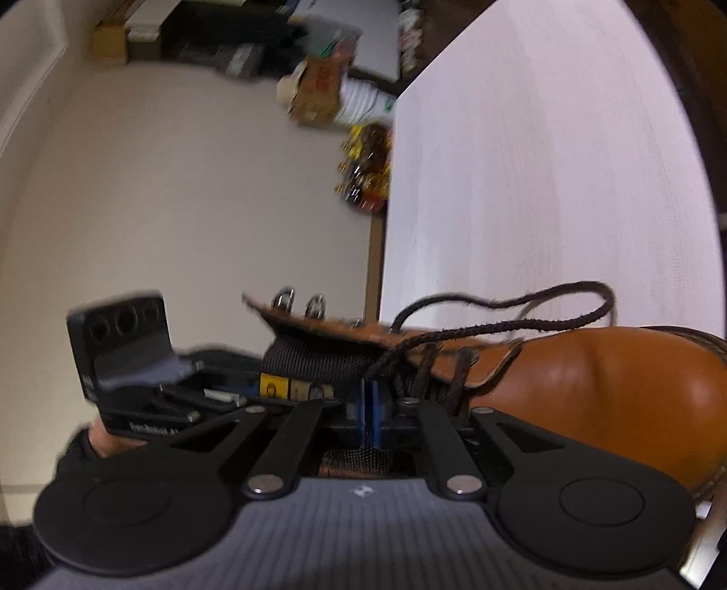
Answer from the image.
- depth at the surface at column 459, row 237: 0.3 m
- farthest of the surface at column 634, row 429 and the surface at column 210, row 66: the surface at column 210, row 66
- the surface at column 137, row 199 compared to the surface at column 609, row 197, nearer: the surface at column 609, row 197
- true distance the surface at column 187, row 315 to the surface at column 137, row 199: 0.7 m
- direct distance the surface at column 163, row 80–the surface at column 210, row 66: 0.3 m
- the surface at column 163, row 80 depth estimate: 1.6 m
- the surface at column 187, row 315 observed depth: 1.6 m
